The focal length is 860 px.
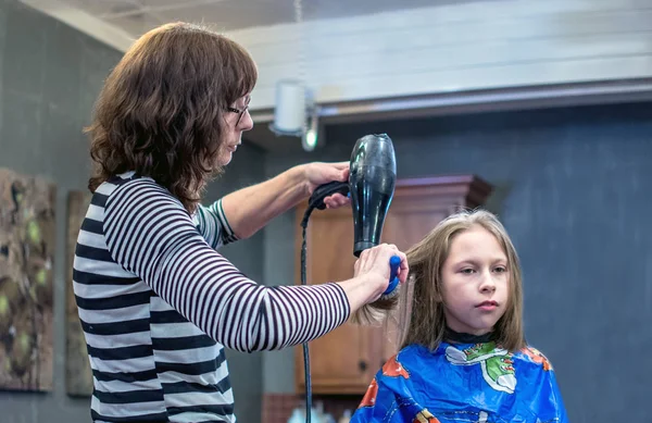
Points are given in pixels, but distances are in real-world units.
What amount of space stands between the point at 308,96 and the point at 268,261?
5.02 feet

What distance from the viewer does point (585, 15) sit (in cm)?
416

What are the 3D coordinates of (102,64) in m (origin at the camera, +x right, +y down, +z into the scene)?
(-1.10, -0.72, 4.22)

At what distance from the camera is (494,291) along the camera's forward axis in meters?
1.78

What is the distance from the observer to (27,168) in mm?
3666

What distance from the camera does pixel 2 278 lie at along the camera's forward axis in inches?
135

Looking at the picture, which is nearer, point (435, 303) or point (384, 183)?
point (384, 183)

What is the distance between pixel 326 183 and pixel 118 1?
275 cm

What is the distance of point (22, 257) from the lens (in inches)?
140

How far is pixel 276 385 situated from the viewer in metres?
5.60

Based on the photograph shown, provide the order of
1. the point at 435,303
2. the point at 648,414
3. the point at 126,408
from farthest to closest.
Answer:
the point at 648,414, the point at 435,303, the point at 126,408

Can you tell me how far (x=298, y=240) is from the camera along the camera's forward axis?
5309 millimetres

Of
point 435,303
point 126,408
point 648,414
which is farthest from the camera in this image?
point 648,414

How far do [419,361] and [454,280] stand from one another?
7.6 inches

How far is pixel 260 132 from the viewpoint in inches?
202

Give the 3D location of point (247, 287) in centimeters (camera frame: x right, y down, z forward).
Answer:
(-9, 9, 103)

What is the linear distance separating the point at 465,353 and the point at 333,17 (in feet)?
9.83

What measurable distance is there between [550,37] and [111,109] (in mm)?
3358

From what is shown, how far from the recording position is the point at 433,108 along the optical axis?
4555 mm

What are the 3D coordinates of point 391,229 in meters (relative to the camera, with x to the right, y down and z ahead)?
(0.36, 0.10, 4.77)

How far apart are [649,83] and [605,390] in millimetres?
1788

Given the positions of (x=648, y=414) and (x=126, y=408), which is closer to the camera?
(x=126, y=408)

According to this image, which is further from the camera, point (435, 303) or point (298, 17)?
point (298, 17)
